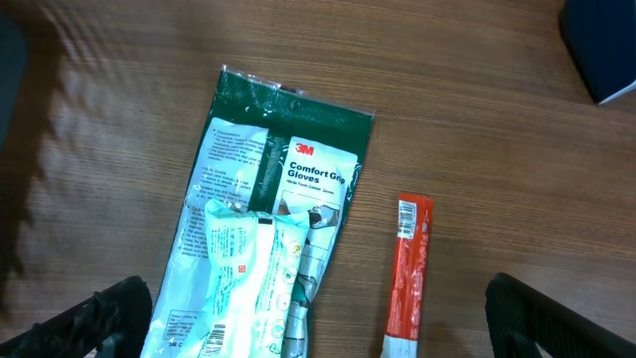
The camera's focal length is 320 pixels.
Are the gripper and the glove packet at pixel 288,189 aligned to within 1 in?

Nope.

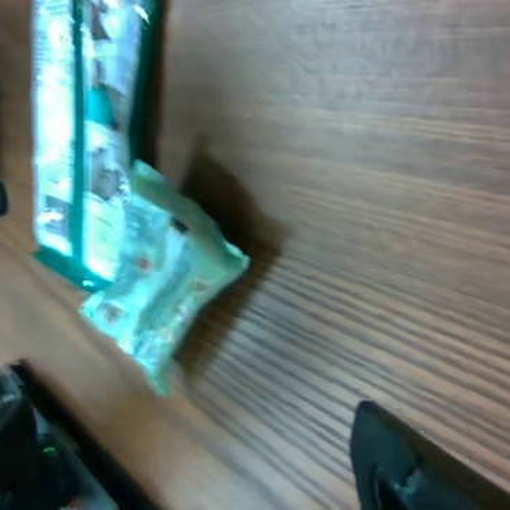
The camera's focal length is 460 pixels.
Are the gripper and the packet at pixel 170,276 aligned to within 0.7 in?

Nope.

